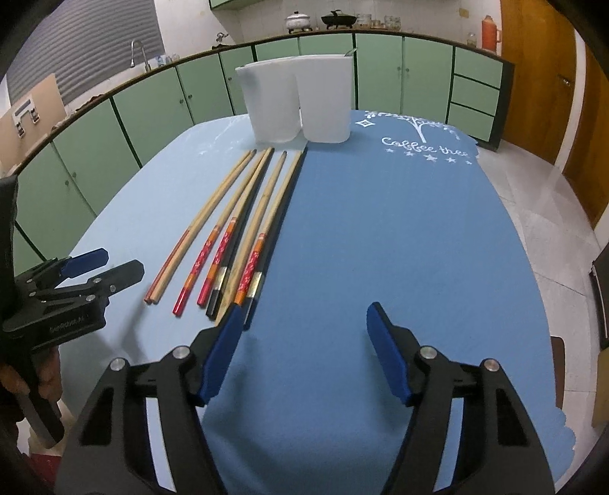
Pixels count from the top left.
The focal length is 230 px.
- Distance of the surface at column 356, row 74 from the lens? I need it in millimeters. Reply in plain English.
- About 1391mm from the camera.
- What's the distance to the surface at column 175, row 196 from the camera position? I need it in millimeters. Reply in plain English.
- The camera is 255mm from the surface at column 175, row 196.
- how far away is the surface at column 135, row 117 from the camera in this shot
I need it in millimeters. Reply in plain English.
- Around 965mm.
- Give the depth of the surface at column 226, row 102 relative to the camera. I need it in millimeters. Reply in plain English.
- Approximately 1544mm.
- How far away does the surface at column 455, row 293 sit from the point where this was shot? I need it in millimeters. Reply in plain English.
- Its depth is about 139mm.
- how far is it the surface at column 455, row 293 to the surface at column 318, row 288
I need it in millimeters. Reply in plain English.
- 99mm
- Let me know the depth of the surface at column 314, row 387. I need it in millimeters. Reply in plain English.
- It's roughly 114mm from the lens.
